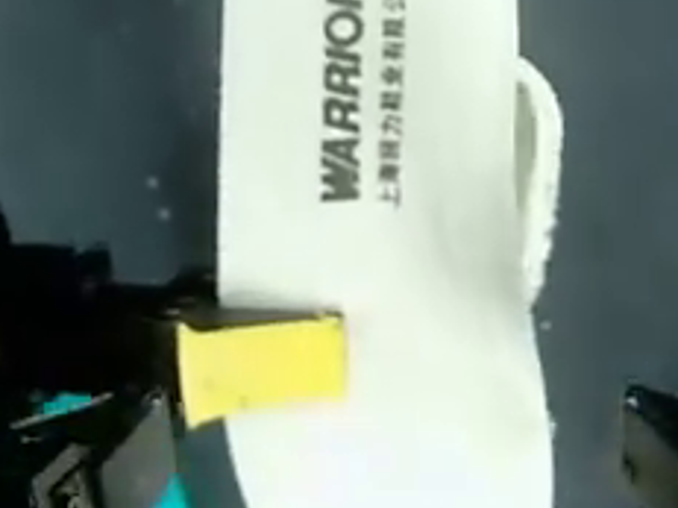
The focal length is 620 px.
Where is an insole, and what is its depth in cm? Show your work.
Position in the image: (403, 497)
Opposite edges: (219, 245), (521, 222)
Apparent span = sqrt((521 - 219)^2 + (245 - 222)^2) = 303 px
Actual span ≈ 6.9 cm
Distance from the camera = focal length * actual span / apparent span = 620 * 6.9 / 303 = 14.1 cm
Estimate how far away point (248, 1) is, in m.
0.134
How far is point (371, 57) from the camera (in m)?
0.134
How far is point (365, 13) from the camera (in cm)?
13.3
